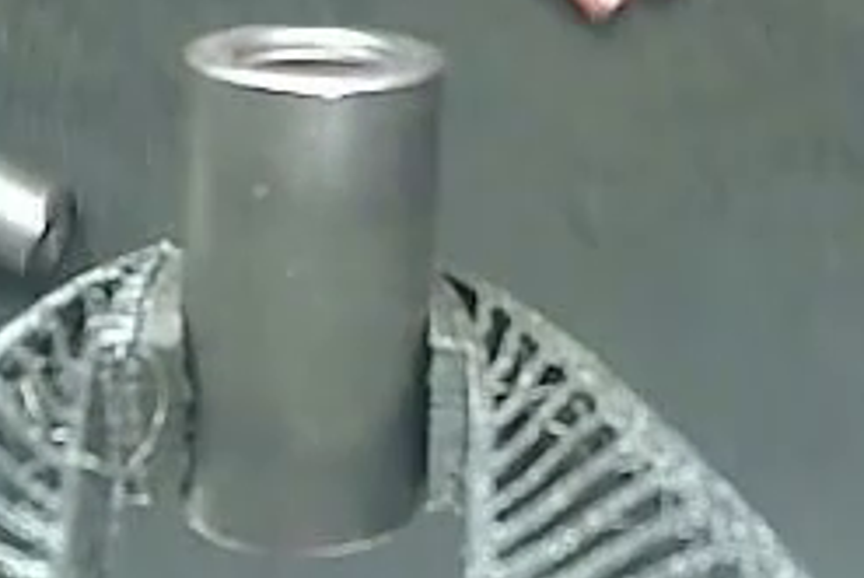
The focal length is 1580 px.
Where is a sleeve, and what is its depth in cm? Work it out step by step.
Pixel: (313, 183)
Edges: (182, 287), (431, 291)
Span in pixels = sqrt((431 - 182)^2 + (291 - 287)^2) = 249 px
True span: about 1.9 cm
Distance from the camera = focal length * true span / span in pixels = 1580 * 1.9 / 249 = 12.1 cm
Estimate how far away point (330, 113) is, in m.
0.113
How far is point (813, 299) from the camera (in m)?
0.283
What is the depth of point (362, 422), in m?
0.117
